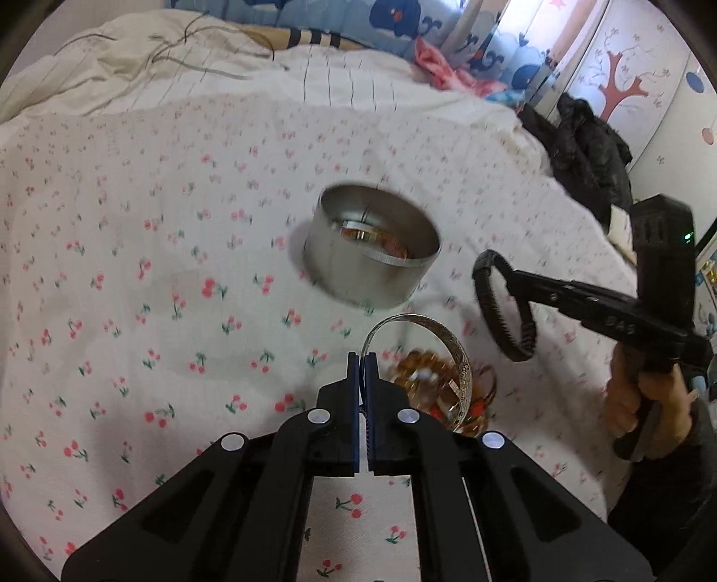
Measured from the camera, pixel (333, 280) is 192 millimeters away.
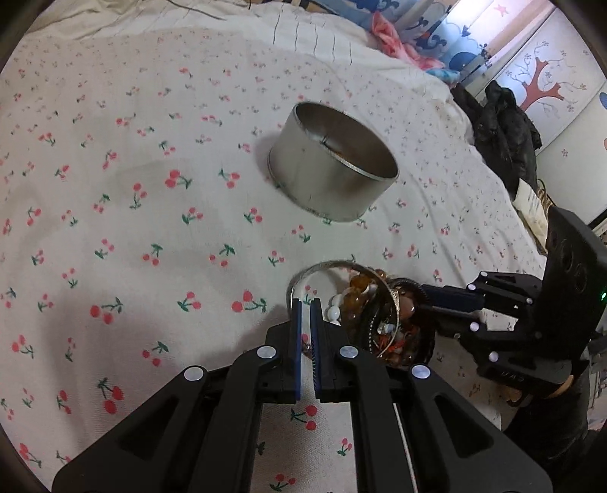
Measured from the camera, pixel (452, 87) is 775 millimeters away.
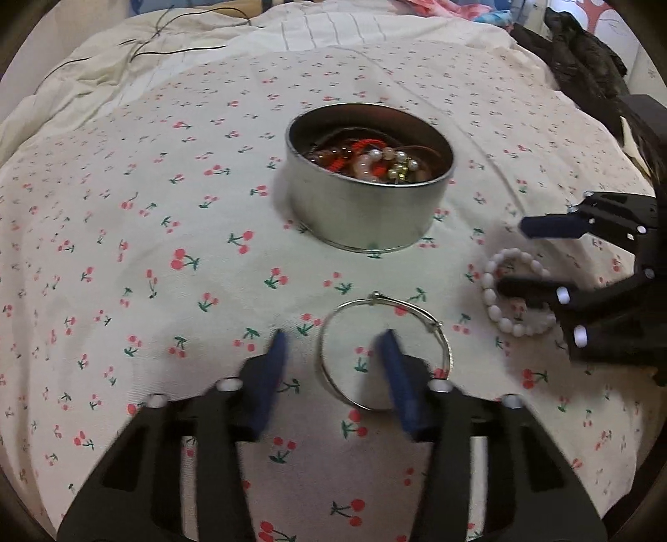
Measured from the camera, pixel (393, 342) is 106 millimeters away.
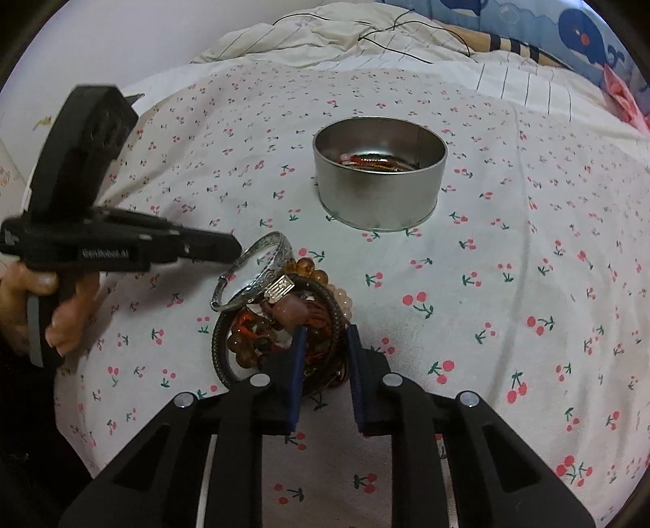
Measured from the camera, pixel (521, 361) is 96 millimeters away.
